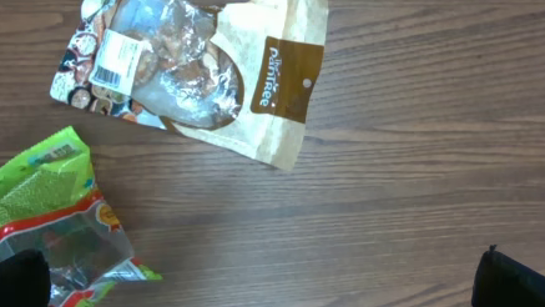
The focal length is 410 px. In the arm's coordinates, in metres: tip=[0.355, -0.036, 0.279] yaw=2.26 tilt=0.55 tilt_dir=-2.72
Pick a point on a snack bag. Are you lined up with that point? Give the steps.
Snack bag: at (202, 73)
Where the gripper would land: (206, 187)
Offset right in the image ≈ -0.007 m
Offset up in the image ≈ 0.102 m
Image right, in the arm's axes = (cos(yaw), sin(yaw)) = (cos(2.26), sin(2.26)) = (-0.636, 0.772)
Image up, in the arm's axes = (-sin(yaw), cos(yaw)) = (-0.772, -0.636)
Move = offset right · image right + offset up · image up = -0.007 · (-0.636, 0.772) + 0.102 · (-0.772, -0.636) = (-0.074, -0.070) m
New position = tip + move = (0.355, -0.036) + (-0.074, -0.070) = (0.281, -0.106) m
Distance to move = √((-0.074)² + (-0.070)²) = 0.102 m
Lined up (within 0.02 m)? 0.102 ≥ 0.02, so no
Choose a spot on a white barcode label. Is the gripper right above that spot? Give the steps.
White barcode label: at (114, 63)
Where the gripper would land: (206, 187)
Offset right in the image ≈ -0.081 m
Offset up in the image ≈ 0.107 m
Image right, in the arm's axes = (cos(yaw), sin(yaw)) = (cos(2.26), sin(2.26)) = (-0.636, 0.772)
Image up, in the arm's axes = (-sin(yaw), cos(yaw)) = (-0.772, -0.636)
Move = offset right · image right + offset up · image up = -0.081 · (-0.636, 0.772) + 0.107 · (-0.772, -0.636) = (-0.031, -0.131) m
New position = tip + move = (0.355, -0.036) + (-0.031, -0.131) = (0.324, -0.167) m
Distance to move = √((-0.031)² + (-0.131)²) = 0.135 m
Lined up (within 0.02 m)? 0.135 ≥ 0.02, so no
